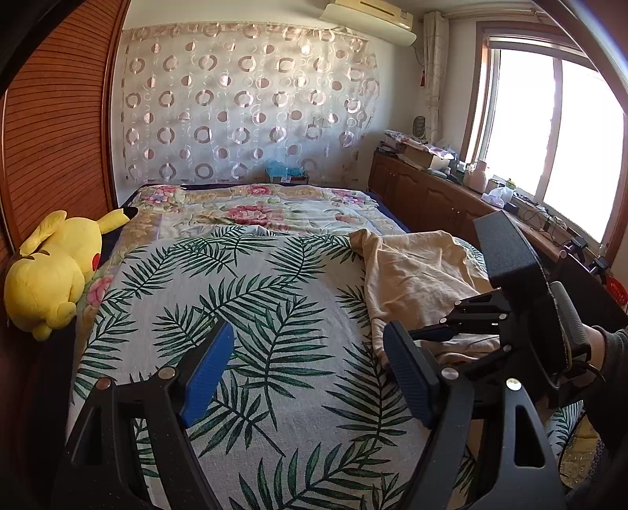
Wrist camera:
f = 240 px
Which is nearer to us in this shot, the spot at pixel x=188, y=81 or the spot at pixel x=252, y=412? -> The spot at pixel x=252, y=412
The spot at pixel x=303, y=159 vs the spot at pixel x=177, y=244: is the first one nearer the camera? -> No
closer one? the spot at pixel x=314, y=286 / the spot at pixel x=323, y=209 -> The spot at pixel x=314, y=286
